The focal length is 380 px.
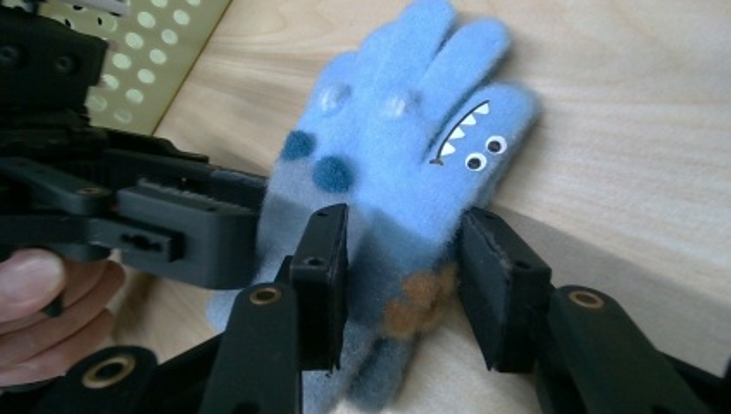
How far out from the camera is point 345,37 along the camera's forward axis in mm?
179

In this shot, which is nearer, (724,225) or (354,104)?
(724,225)

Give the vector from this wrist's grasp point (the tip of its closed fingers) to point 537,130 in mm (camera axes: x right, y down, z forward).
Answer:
(43, -30, 1)

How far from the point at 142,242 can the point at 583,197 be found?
123 mm

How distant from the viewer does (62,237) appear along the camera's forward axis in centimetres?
10.4

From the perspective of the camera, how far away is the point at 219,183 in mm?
149

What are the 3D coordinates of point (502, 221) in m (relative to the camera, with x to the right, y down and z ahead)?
(0.030, 0.003, 0.082)

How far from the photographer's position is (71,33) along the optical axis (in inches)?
5.88

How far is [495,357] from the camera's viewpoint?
69 mm

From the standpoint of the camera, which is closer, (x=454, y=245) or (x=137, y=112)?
(x=454, y=245)

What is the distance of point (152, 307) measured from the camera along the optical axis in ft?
0.64

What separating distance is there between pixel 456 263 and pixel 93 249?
0.10 metres

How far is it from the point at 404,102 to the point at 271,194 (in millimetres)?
47

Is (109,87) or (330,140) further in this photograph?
(109,87)

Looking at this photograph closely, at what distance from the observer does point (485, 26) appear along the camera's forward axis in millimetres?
105

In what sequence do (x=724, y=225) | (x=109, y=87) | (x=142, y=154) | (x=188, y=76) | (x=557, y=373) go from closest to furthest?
1. (x=557, y=373)
2. (x=724, y=225)
3. (x=142, y=154)
4. (x=109, y=87)
5. (x=188, y=76)

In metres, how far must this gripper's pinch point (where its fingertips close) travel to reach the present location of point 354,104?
0.04

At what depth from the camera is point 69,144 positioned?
0.15 metres

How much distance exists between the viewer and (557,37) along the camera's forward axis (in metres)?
0.12

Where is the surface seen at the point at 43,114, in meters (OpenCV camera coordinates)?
(-0.127, -0.036, 0.147)

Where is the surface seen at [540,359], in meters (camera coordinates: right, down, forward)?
(0.031, 0.027, 0.065)

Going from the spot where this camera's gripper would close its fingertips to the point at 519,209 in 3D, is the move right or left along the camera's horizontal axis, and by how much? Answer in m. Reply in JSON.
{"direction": "right", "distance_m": 0.036}

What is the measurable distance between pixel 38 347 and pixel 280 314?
158 millimetres

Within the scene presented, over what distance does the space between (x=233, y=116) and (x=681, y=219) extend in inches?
7.91

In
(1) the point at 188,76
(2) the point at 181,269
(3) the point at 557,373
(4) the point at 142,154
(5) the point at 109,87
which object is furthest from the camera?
(1) the point at 188,76

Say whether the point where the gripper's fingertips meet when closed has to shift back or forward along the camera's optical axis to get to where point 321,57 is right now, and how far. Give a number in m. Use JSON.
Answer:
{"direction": "forward", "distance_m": 0.072}
